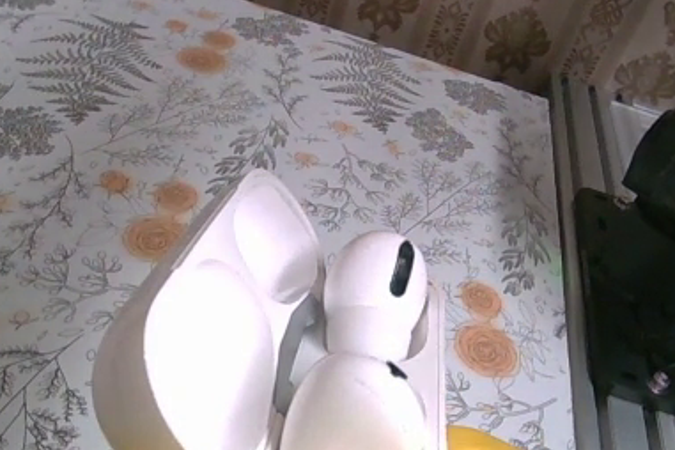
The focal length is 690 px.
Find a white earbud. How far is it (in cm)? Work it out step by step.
Pixel: (353, 436)
Endpoints: (285, 433), (422, 446)
Size in the image = sqrt((422 - 285)^2 + (446 - 433)^2) = 138 px
Actual size: about 1.4 cm
Distance = focal length * actual size / size in the image = 690 * 1.4 / 138 = 7.0 cm
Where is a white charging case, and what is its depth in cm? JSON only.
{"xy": [204, 356], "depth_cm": 7.3}
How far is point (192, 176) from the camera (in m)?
0.455
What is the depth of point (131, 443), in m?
0.065
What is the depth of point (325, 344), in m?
0.098
